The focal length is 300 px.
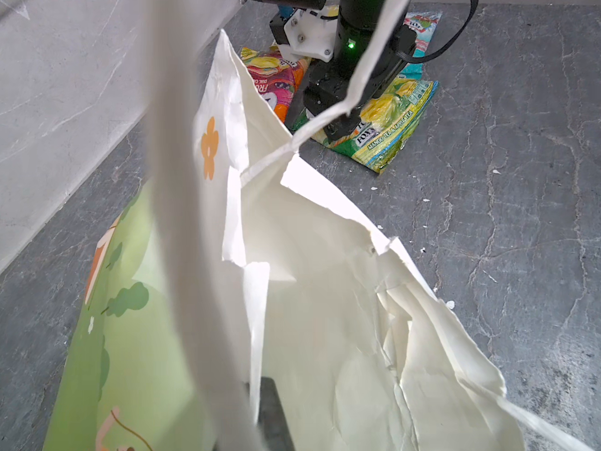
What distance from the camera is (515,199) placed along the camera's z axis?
35.3cm

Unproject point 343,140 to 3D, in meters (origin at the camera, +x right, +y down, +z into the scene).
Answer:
(0.051, -0.100, 0.398)

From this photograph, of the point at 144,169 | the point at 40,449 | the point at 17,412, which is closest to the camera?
the point at 40,449

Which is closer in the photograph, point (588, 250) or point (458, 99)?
point (588, 250)

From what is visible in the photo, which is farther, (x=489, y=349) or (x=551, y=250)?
(x=551, y=250)

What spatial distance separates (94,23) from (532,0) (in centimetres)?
67.7

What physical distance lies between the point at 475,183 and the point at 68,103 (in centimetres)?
59.2

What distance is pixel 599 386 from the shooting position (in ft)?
0.875

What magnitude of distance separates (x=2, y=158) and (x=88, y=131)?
0.135m

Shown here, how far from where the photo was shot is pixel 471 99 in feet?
1.418

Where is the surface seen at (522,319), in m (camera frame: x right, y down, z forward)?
(0.188, 0.076, 0.295)

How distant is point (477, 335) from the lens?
291 millimetres

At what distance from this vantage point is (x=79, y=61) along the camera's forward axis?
1.456 ft

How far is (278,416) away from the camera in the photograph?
0.073m

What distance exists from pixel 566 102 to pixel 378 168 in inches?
8.93

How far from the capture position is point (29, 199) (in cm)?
43.4

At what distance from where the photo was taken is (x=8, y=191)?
1.333 ft

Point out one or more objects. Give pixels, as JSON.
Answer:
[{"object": "white paper bag", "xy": [338, 346]}, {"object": "cord handle", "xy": [183, 205]}]
